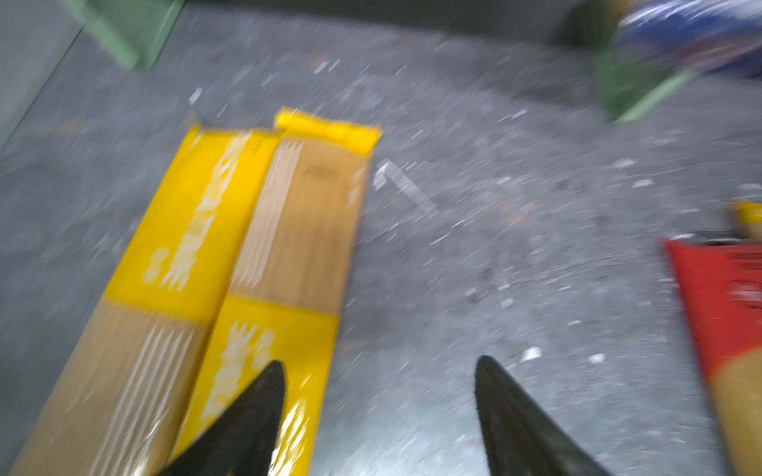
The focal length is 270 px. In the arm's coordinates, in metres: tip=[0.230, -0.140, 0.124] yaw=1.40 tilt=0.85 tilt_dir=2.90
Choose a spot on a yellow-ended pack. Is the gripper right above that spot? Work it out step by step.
Yellow-ended pack: at (279, 314)
Going straight down, the gripper lands at: (369, 358)
Offset right in the image ≈ -0.065 m
Offset up in the image ≈ 0.027 m
Image right, in the arm's axes = (cos(yaw), sin(yaw)) = (cos(1.40), sin(1.40)) = (0.170, 0.985)
Image up, in the arm's axes = (-sin(yaw), cos(yaw)) = (-0.985, 0.170)
Move = offset right × image right + offset up × image up = -0.065 × (0.170, 0.985) + 0.027 × (-0.985, 0.170) = (-0.038, -0.059) m
New position = tip + move = (0.230, -0.140) + (-0.038, -0.059) = (0.192, -0.199) m
Length of the move = √((-0.038)² + (-0.059)²) = 0.070 m
Lined up (within 0.02 m)? 0.070 ≥ 0.02, so no
